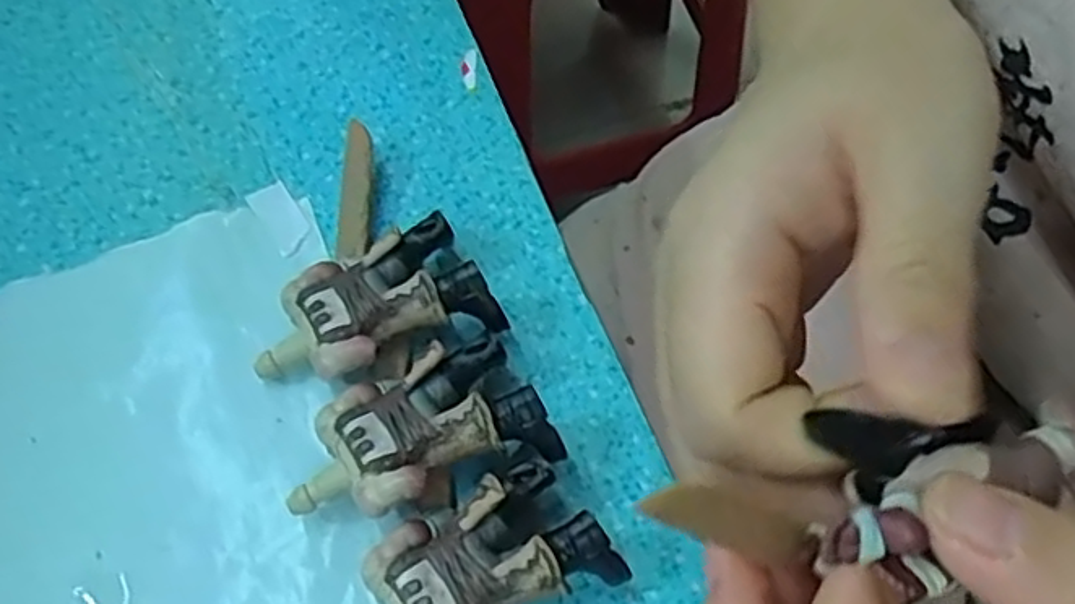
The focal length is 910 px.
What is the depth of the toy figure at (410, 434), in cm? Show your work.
Edges: (287, 504), (566, 448)
Real span: about 6.7 cm
Apparent span = sqrt((566 - 287)^2 + (504 - 448)^2) = 285 px
Distance = focal length * real span / apparent span = 910 * 6.7 / 285 = 21.4 cm
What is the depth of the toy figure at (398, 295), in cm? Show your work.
Edges: (254, 369), (477, 267)
Real span: about 6.2 cm
Apparent span = sqrt((477 - 254)^2 + (369 - 267)^2) = 245 px
Distance = focal length * real span / apparent span = 910 * 6.2 / 245 = 23.0 cm
